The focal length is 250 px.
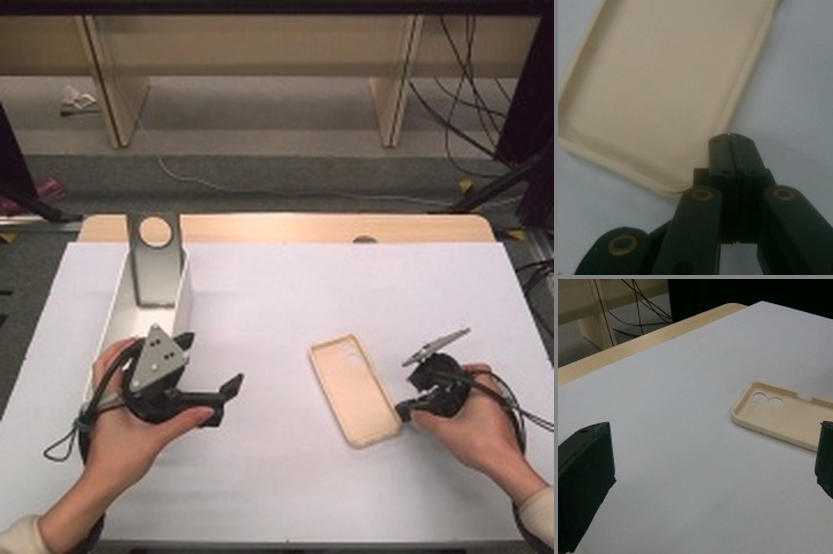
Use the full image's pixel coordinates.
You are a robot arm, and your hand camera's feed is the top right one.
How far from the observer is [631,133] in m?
0.12

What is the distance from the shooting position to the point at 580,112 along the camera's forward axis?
0.398 feet

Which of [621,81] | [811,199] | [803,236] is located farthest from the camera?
[621,81]

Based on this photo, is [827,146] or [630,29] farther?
[630,29]

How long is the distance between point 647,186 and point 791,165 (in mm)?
65

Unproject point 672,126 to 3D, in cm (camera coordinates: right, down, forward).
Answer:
(-1.1, -0.5, 11.8)

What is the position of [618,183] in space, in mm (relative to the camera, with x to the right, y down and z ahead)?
(-37, 22, 120)

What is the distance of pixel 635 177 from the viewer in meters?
0.11

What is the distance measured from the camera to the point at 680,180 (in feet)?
0.36

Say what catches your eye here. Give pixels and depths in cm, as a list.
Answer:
- case (649,86): 12.2 cm

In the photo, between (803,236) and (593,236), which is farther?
(593,236)

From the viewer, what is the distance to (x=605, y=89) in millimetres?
126

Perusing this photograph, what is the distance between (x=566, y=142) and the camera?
12.3 centimetres

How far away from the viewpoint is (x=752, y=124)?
4.46 inches

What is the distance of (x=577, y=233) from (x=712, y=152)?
8.1cm

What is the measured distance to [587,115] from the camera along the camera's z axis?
0.12m

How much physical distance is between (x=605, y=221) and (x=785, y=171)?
86 mm
